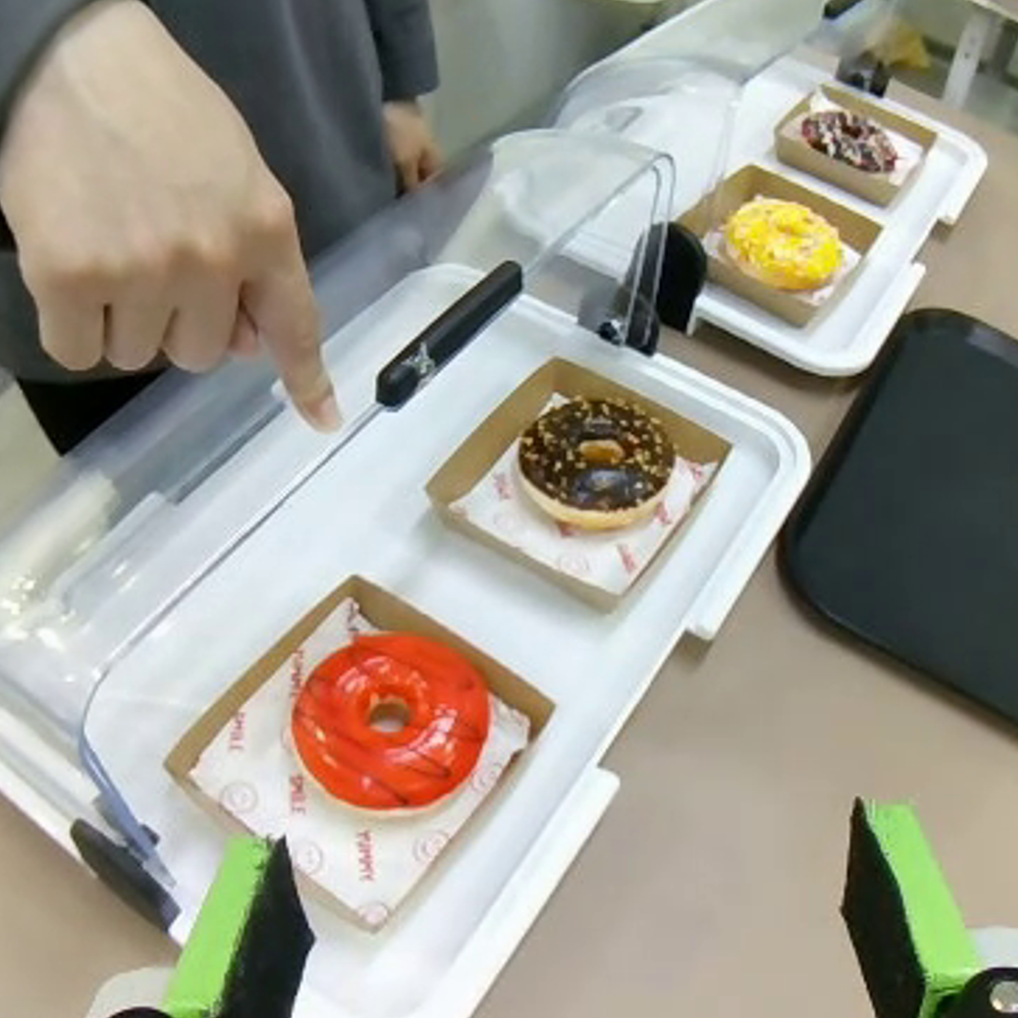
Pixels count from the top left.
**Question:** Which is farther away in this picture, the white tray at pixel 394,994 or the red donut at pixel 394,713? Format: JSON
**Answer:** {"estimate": "red donut"}

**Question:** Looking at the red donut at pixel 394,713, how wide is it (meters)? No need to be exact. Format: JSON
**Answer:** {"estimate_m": 0.09}

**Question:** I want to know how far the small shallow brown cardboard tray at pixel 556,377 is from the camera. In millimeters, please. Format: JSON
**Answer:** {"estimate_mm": 638}

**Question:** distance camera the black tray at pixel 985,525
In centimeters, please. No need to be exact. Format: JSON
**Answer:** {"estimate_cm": 63}

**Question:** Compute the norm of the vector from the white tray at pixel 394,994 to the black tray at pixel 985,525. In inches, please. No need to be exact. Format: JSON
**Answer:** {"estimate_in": 18}

